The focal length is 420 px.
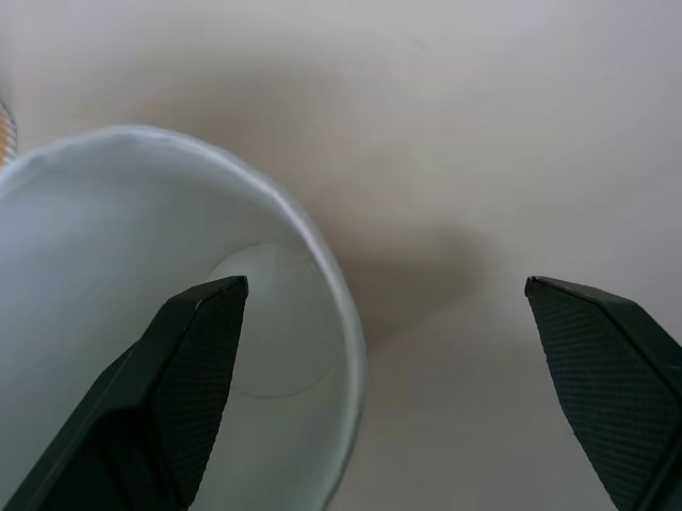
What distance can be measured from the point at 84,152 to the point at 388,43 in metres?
0.109

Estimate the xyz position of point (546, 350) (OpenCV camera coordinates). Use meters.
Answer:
(0.047, 0.021, 0.094)

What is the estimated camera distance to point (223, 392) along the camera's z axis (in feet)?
0.274

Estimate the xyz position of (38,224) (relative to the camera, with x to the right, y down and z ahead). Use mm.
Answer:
(-63, -7, 87)

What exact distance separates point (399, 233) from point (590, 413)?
8.2 cm

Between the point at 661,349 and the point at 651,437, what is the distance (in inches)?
0.52

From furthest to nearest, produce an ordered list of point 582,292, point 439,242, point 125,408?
point 439,242 > point 582,292 > point 125,408

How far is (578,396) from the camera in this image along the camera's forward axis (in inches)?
3.13

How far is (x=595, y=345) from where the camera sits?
2.94 inches

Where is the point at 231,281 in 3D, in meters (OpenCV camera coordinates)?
(-0.023, 0.005, 0.090)

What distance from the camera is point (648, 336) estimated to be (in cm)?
6.6

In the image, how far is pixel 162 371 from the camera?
2.38 inches

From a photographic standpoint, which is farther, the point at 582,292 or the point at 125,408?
the point at 582,292

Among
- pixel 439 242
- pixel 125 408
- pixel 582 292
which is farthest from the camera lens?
pixel 439 242

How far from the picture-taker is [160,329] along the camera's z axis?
0.067 metres

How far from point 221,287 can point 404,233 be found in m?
0.077

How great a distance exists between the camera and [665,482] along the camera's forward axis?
0.195ft

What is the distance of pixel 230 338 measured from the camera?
0.089 m

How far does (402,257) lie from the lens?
0.143 m

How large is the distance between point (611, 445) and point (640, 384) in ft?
0.046

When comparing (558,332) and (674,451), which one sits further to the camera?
(558,332)

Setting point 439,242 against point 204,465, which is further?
point 439,242
